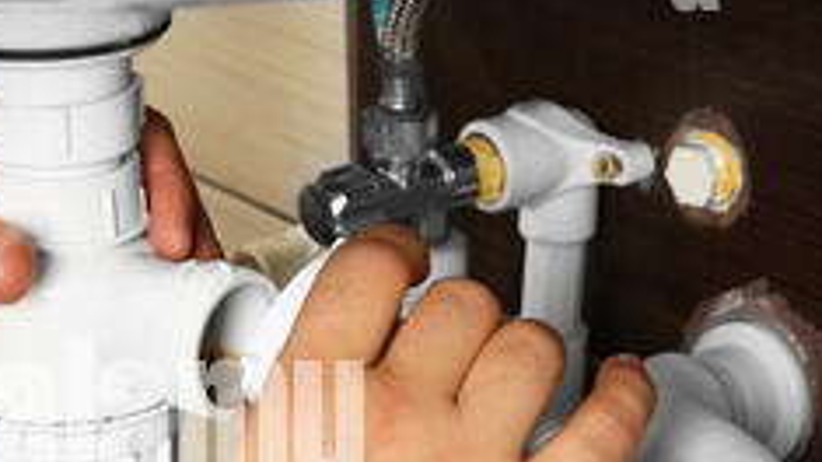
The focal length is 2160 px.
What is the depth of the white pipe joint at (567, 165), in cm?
81.4
